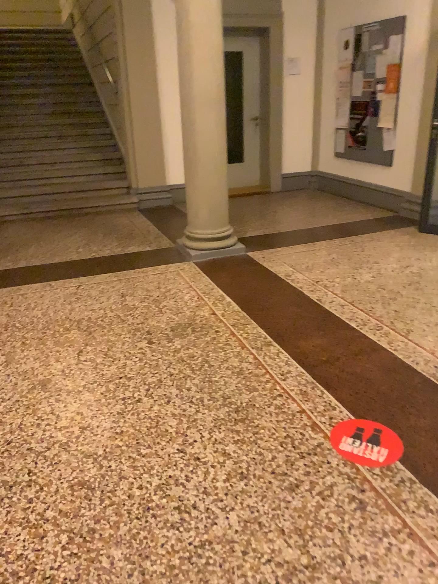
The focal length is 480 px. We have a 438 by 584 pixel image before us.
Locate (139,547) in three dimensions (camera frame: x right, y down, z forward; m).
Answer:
(-0.26, 0.87, 1.60)

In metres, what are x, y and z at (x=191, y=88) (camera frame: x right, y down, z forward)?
(-0.22, -1.62, 3.99)

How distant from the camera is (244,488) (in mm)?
1822

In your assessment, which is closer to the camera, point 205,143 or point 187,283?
point 187,283

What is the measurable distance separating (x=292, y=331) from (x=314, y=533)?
4.88ft

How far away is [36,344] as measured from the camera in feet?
9.54

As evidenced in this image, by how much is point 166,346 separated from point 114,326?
46 centimetres

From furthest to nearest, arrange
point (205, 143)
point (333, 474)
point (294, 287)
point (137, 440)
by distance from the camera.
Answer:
1. point (205, 143)
2. point (294, 287)
3. point (137, 440)
4. point (333, 474)

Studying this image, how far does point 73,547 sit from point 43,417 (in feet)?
2.53

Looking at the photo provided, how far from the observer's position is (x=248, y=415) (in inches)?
88.0

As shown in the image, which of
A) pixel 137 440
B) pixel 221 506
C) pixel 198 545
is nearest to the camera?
pixel 198 545

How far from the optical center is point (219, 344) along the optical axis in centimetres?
287

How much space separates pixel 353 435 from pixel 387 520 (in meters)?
0.44

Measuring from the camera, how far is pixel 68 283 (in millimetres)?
3879

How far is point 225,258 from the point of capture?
4.33 meters

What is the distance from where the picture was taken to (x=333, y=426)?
7.00 ft

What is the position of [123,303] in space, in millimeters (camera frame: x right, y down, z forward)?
(-680, 128, 3463)

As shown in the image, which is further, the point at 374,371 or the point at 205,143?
the point at 205,143

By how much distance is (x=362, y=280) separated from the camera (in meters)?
3.72

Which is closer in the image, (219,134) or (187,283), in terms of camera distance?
(187,283)

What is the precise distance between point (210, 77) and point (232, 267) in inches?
61.4

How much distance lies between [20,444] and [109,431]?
38 centimetres

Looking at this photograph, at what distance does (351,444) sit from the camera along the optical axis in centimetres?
203
